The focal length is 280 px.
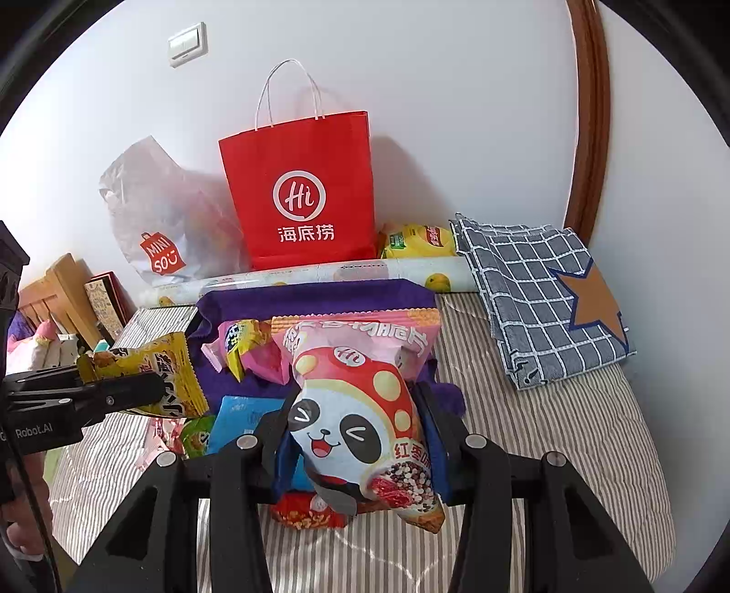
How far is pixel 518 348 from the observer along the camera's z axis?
0.297 m

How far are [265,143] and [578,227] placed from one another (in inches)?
25.12

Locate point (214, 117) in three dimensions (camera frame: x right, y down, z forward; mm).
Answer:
(-278, -382, 382)

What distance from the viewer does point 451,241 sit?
1.601 feet

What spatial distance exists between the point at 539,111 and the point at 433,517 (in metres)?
0.630

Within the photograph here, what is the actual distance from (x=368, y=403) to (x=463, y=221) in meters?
0.406

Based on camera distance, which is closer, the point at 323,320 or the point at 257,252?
the point at 323,320

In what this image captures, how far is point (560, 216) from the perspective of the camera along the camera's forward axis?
19.31 inches

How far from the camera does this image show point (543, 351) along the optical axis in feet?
0.970

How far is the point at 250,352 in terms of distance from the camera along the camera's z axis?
29.5cm

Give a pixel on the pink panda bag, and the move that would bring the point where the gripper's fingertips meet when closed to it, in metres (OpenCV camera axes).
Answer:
(360, 411), offset (-0.001, -0.008, -0.047)

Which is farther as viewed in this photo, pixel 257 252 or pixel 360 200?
pixel 257 252

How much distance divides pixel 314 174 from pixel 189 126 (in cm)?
32.7

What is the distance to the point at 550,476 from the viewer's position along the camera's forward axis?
0.055m

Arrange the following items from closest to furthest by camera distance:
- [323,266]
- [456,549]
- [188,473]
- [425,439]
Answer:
[188,473] → [425,439] → [456,549] → [323,266]

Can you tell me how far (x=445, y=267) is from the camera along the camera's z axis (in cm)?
41.9

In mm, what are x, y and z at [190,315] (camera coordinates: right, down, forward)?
(-308, -3, 446)

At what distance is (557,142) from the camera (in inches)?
15.09

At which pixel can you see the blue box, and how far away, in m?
[237, 419], 0.227 m

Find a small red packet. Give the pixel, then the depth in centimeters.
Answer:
[310,513], 17.9 centimeters
